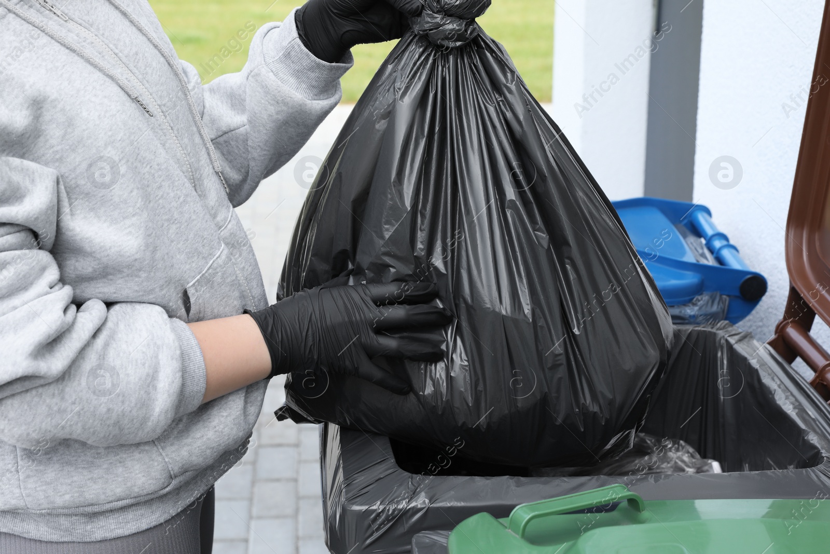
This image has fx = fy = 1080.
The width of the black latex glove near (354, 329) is 9.5 cm.
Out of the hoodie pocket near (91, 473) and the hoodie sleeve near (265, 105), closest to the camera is the hoodie pocket.
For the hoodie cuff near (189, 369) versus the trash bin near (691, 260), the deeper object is the trash bin.
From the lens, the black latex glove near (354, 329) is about 114.4 cm away.
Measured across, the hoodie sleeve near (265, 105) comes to 17.7 cm.
